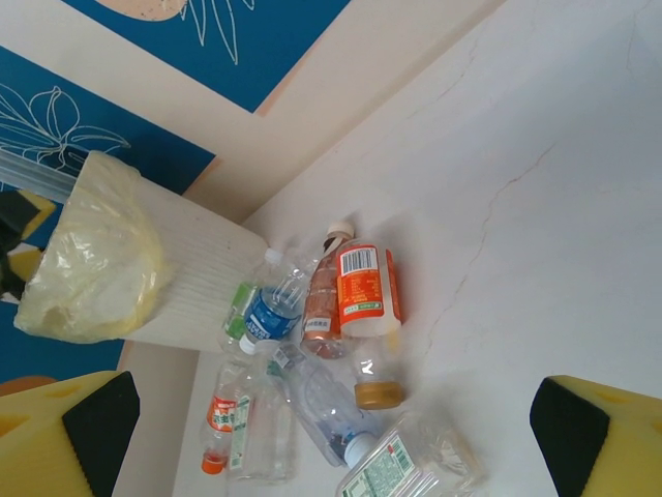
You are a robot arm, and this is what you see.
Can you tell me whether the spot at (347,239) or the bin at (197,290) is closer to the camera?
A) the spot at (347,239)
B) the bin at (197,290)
A)
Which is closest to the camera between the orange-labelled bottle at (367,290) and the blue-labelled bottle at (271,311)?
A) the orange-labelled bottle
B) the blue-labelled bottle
A)
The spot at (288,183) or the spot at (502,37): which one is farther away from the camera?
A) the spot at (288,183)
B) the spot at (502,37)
A)
